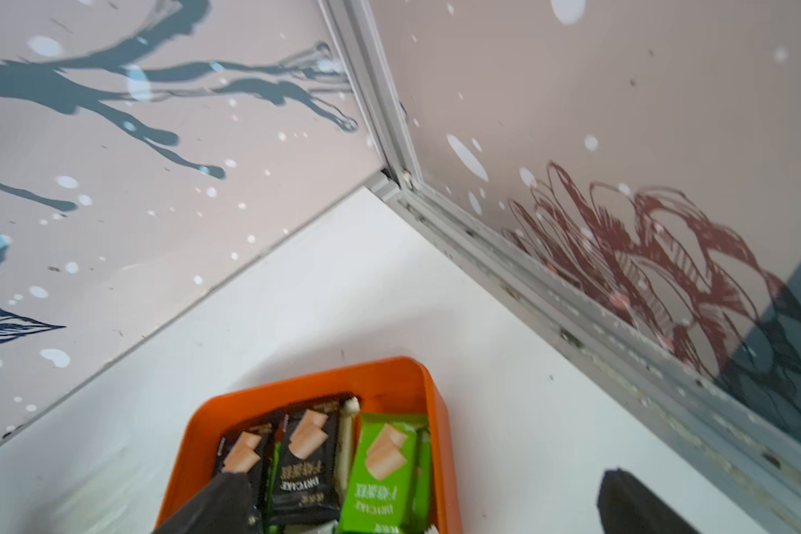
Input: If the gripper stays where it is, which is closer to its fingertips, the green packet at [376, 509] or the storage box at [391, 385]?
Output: The green packet
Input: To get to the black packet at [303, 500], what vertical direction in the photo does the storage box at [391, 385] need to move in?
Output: Down
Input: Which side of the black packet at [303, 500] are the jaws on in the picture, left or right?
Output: Right
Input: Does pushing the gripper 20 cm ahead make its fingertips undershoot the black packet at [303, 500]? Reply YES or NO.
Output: NO
